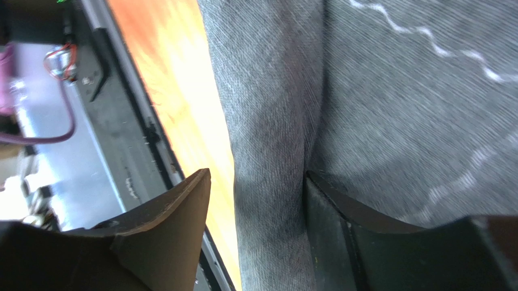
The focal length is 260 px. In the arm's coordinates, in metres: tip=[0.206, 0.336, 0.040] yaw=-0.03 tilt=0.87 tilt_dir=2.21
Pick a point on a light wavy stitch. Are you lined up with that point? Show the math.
Light wavy stitch: pixel (500, 78)
Where the gripper would land if lowered vertically: (254, 174)
Offset right in the image ~ 0.098 m
Offset up in the image ~ 0.053 m
Image right, in the arm's axes = (cos(yaw), sin(yaw)) = (cos(-0.03), sin(-0.03)) = (1.000, -0.030)
Image up, in the arm's axes = (-sin(yaw), cos(yaw)) = (0.030, 1.000)
Move = offset right * image right + offset up * image up = 0.098 * (1.000, -0.030) + 0.053 * (0.030, 1.000) = (0.100, 0.050) m
Target = tip + move = (0.206, 0.336) + (0.100, 0.050) = (0.306, 0.386) m
Distance to move = sqrt(0.100**2 + 0.050**2) = 0.112 m
Lined up (within 0.02 m)? 0.112 >= 0.02, so no
